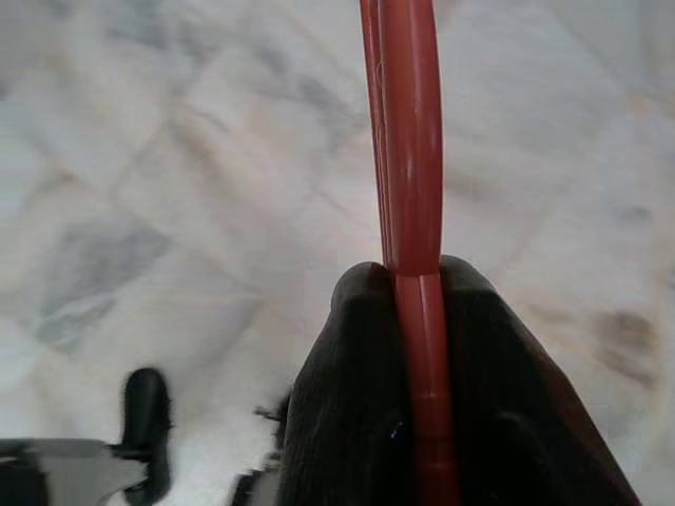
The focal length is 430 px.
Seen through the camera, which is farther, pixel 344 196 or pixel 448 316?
pixel 344 196

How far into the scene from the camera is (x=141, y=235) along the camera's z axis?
0.690m

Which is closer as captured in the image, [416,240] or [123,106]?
[416,240]

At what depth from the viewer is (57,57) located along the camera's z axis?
2.803 feet

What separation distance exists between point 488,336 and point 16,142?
1.013 metres

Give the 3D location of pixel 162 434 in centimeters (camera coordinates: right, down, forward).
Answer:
(-25.8, 27.4, 62.5)

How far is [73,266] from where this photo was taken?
689 mm

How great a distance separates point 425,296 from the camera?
7.2 cm

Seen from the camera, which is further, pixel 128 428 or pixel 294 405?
pixel 128 428

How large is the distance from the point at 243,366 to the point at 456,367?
2.057 ft

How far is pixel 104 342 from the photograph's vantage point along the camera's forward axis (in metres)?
0.661

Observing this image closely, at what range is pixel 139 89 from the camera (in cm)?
78.9

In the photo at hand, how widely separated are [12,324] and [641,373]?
0.979m

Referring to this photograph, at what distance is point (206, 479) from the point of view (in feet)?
2.050

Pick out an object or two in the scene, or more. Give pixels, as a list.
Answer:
- red hanger [406, 136]

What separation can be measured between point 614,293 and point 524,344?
0.724m

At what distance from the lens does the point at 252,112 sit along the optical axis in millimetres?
721

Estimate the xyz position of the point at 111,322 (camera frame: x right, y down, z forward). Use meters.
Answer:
(-0.356, 0.115, 0.665)
